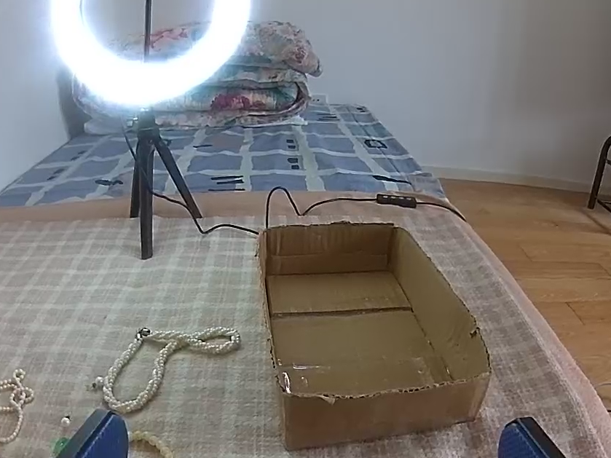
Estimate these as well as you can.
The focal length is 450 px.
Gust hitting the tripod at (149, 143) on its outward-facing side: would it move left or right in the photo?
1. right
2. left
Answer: 1
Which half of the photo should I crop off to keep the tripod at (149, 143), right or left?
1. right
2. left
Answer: 1
